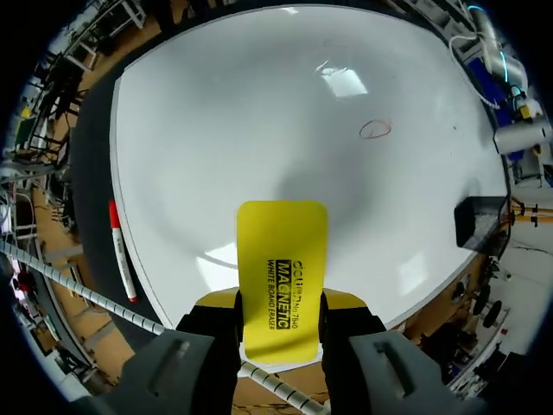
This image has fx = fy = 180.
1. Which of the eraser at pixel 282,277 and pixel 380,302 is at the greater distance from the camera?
pixel 380,302
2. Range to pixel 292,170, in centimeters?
18.4 centimeters
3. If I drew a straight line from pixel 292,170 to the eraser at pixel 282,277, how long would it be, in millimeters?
123 millimeters
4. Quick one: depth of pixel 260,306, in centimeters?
8.6 centimeters
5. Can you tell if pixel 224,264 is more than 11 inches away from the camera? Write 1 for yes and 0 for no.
0
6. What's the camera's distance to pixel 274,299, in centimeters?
8.6 centimeters
